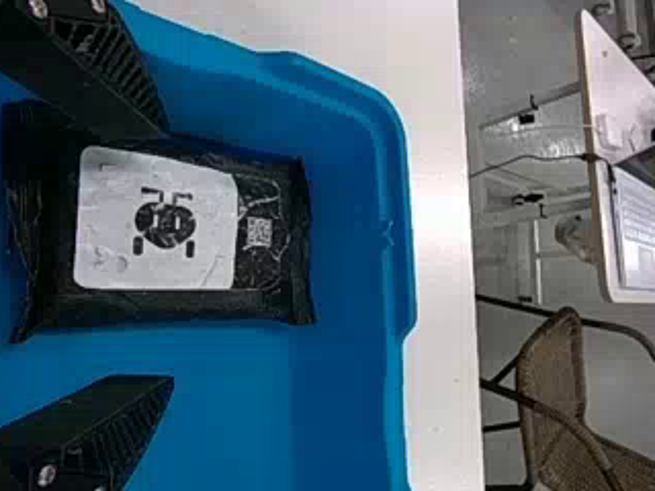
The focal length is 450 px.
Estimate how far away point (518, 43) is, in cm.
229.0
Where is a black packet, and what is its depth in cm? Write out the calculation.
Pixel: (162, 224)
Edges: (12, 222), (310, 208)
Size in the image = √((310 - 12)² + (222 - 208)²) = 298 px
Actual size ≈ 13.3 cm
Depth = focal length · actual size / size in the image = 450 · 13.3 / 298 = 20.1 cm
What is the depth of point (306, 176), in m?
0.25
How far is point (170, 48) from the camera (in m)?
0.16
